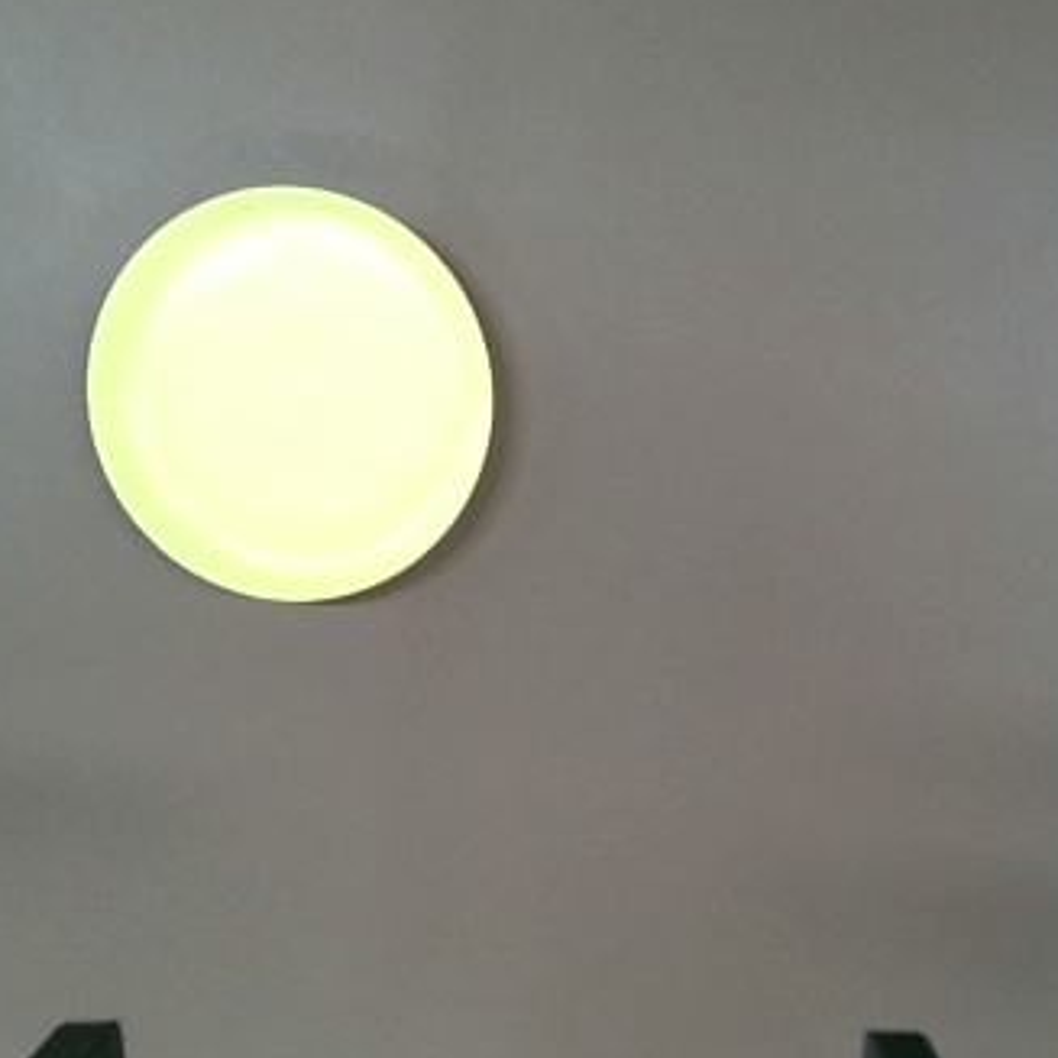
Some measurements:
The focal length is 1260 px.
Before I do anything, I need to know how wide the yellow plate is.
Answer: Approximately 0.18 metres.
